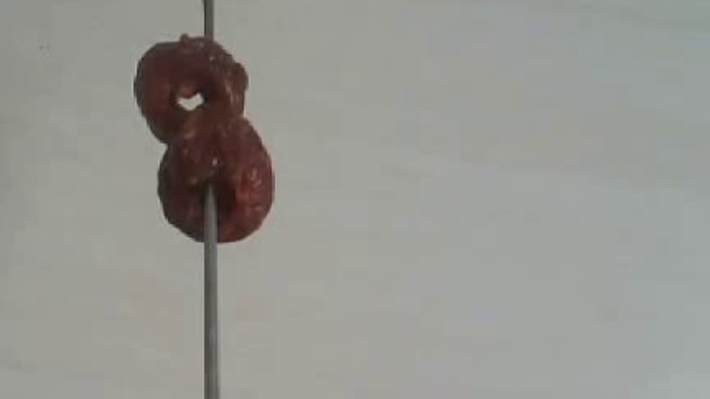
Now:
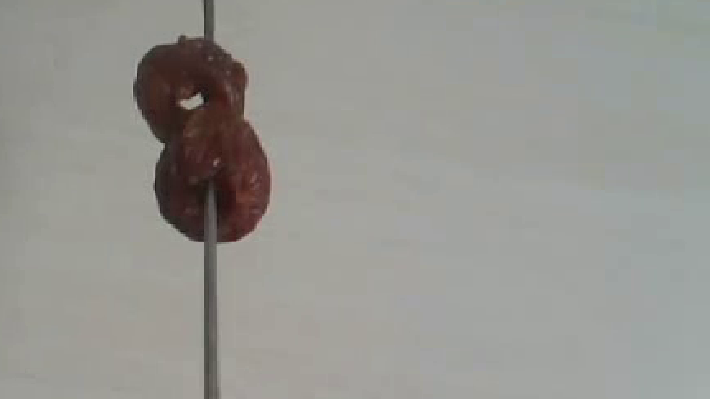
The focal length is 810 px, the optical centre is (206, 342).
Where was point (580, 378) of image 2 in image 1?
[572, 375]
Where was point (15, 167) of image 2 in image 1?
[5, 155]
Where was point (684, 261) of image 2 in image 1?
[676, 259]
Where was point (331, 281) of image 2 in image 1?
[326, 275]
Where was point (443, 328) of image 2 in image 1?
[438, 325]
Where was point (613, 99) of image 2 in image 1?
[609, 96]
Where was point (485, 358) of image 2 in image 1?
[478, 355]
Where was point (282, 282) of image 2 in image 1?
[276, 277]
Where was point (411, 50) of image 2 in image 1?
[408, 42]
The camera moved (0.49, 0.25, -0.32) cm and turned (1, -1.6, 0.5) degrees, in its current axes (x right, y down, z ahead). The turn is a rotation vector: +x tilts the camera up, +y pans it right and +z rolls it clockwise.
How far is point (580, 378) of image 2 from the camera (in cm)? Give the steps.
In image 1: (572, 375)
Lens distortion: small
Without the rotation = (572, 375) rotated by (-1, 1.6, -0.5) degrees = (600, 386)
Parallax in x = 600 − 580 = 20 px
Pixels from centre = 600 − 206 = 394 px
Depth = (focal length × move right − pixels from centre × move ahead) ÷ parallax = (810 × 0.49 − 394 × (-0.32)) ÷ 20 = (396.9 − (-126.08)) ÷ 20 = 522.98 ÷ 20 = 26.1 cm
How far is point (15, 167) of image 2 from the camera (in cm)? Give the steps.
In image 1: (5, 155)
Lens distortion: small
Without the rotation = (5, 155) rotated by (-1, 1.6, -0.5) degrees = (28, 173)
Parallax in x = 28 − 15 = 13 px
Pixels from centre = 28 − 206 = -178 px
Depth = (focal length × move right − pixels from centre × move ahead) ÷ parallax = (810 × 0.49 − (-178) × (-0.32)) ÷ 13 = (396.9 − 56.96) ÷ 13 = 339.94 ÷ 13 = 26.1 cm
